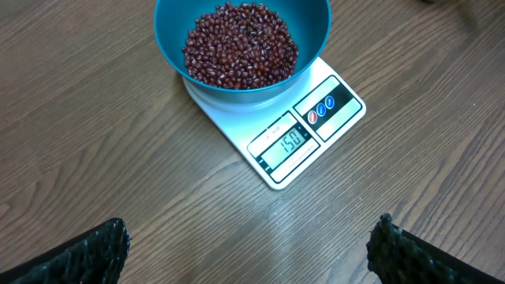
Q1. Do we move right or left to line up with the teal bowl at (x=316, y=23)?
A1. right

Q2. How far is the scale at (x=304, y=125) beyond where the jaws currently end, along the gripper axis? Use millimetres.
A2. 204 millimetres

Q3. How far must the fingertips go to be at the beans at (x=240, y=43)? Use millimetres.
A3. 239 millimetres

Q4. Tell me how far into the scene the teal bowl at (x=316, y=23) sits, measured from the camera. Use millimetres.
A4. 262 millimetres

Q5. Should the TCP slide left or right to align with the scale at (x=304, y=125)?
A5. right

Q6. in gripper-cam coordinates, is the teal bowl at (x=316, y=23) an up move or a down move?
A6. up

